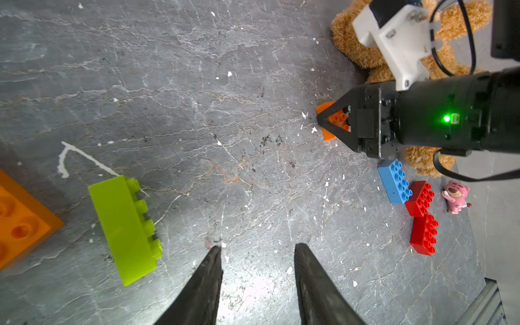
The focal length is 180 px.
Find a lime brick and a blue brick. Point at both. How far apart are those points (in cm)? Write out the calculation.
Lime brick: pixel (124, 228), depth ≈ 12.1 cm
Blue brick: pixel (393, 182), depth ≈ 30.0 cm
Offset in the image plane ≈ 31.1 cm
Depth offset = 30.0 - 12.1 = 17.9 cm
Straight-line distance = √(offset in the image plane² + depth offset²) = √(31.1² + 17.9²) = 35.9 cm
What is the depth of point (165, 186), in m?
0.163
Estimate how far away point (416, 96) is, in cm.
16.2
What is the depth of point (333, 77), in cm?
30.1
